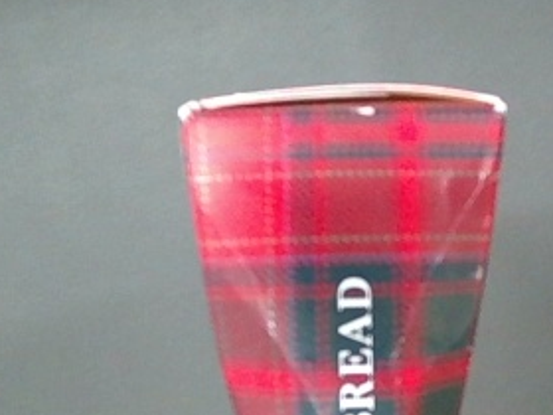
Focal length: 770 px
Estimate how far from the lens the box at [356, 342] is. [mm] Roughly is fine.
95 millimetres

If you stretched a string from the box at [356, 342] straight to the spot at [158, 265], how long would it be, in mm? Roughly is fine.
438 millimetres

Who's farther from the camera here, the spot at [285, 184] or the spot at [2, 139]?
The spot at [2, 139]

Next: depth of the spot at [133, 404] minus depth of the spot at [222, 287]. [mm] Roughly is fine.
435 millimetres

In this photo, does the spot at [158, 265] lie less than 210 millimetres from the point the shot was taken from? Answer yes or no.
No

The spot at [232, 18] is less than 200 millimetres from camera, true? Answer yes or no.
No

I want to know how far the spot at [99, 182] is from the camera. [mm] Roughly is fine.
527 millimetres

